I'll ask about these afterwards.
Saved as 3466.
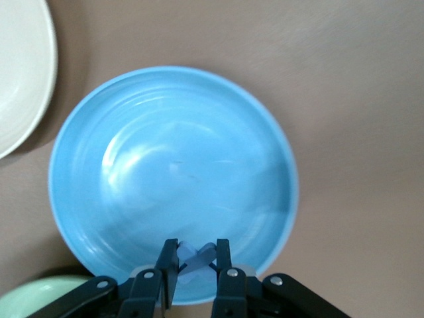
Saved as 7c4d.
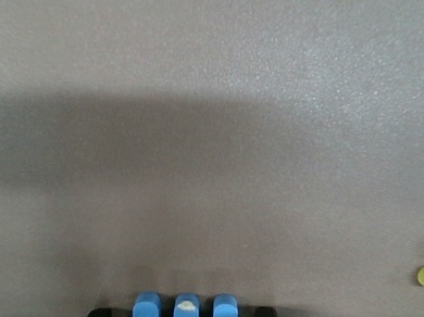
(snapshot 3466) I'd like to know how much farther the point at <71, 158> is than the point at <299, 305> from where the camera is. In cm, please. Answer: 11.5 centimeters
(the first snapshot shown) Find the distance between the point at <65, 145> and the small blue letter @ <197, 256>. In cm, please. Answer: 13.5 centimeters
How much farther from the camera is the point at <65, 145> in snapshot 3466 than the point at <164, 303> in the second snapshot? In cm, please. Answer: 5.4 centimeters
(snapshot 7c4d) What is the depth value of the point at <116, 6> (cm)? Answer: 13.6 centimeters
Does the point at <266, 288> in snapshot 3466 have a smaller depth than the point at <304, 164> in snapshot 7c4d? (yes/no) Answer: yes
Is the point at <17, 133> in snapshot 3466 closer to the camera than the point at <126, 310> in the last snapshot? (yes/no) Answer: no
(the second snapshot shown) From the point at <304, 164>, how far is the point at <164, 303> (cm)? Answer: 6.9 centimeters
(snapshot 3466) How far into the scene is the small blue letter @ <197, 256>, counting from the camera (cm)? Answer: 15.5 centimeters
